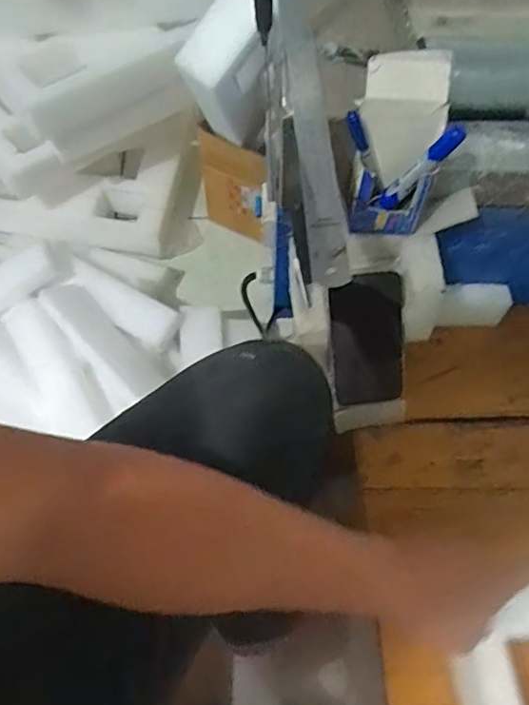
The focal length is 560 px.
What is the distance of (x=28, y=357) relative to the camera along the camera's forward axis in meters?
0.991

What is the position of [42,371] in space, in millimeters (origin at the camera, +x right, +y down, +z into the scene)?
(-391, 33, 985)

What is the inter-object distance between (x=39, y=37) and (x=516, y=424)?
37.00 inches

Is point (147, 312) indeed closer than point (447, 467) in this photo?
No

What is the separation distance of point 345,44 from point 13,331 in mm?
745

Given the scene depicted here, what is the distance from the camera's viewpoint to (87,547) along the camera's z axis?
30.1cm

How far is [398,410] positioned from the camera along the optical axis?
25.07 inches

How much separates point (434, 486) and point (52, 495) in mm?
455

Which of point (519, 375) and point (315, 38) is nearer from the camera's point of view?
point (315, 38)

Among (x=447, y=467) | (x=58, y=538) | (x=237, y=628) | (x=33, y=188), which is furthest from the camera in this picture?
(x=33, y=188)

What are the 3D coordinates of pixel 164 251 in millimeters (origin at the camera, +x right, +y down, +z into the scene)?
(-211, -213, 1171)

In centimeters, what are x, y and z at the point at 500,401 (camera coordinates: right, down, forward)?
(28.9, 5.9, 67.7)

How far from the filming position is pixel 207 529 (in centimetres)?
31.9

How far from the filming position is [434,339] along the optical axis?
71.8cm

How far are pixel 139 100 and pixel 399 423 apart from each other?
2.350ft

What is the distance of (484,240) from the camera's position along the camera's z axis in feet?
2.041

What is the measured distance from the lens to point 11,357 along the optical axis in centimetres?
99.6

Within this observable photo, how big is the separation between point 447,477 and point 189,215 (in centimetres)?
84.8

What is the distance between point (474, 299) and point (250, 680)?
1.895 ft

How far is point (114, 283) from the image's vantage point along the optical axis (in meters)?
1.036

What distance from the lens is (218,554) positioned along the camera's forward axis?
0.326 metres

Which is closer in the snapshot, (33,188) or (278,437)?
(278,437)

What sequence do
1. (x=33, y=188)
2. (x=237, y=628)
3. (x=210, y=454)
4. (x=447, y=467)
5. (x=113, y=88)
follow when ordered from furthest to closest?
1. (x=33, y=188)
2. (x=113, y=88)
3. (x=237, y=628)
4. (x=447, y=467)
5. (x=210, y=454)
